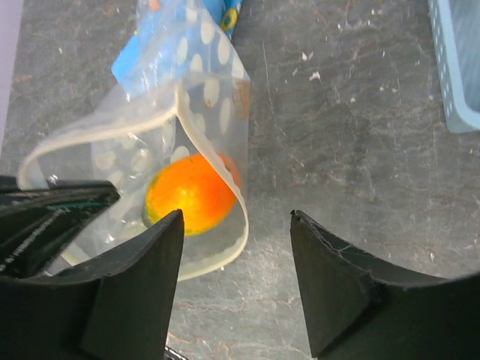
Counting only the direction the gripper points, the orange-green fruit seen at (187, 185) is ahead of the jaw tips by 3 centimeters.
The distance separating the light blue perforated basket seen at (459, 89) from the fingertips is 16 centimeters.
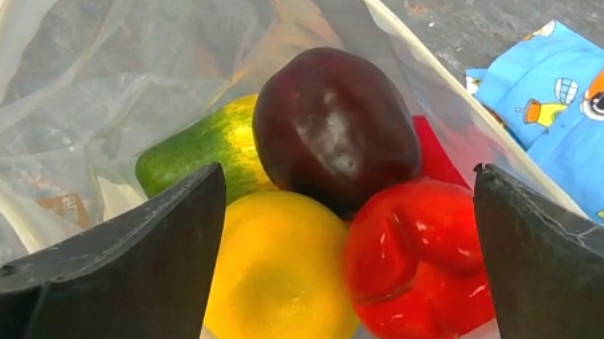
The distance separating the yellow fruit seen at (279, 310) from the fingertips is 8 centimeters.
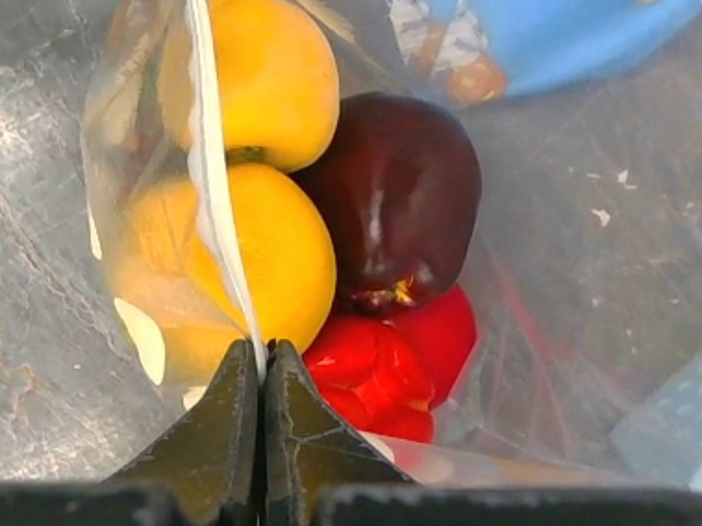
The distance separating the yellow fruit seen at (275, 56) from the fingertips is 11 centimeters.
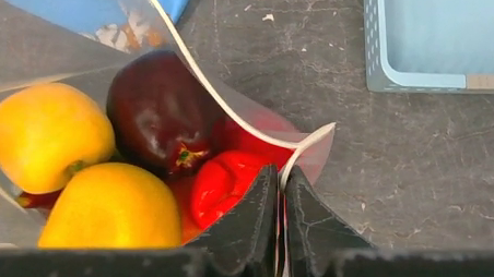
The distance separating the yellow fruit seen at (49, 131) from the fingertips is 13 centimeters.
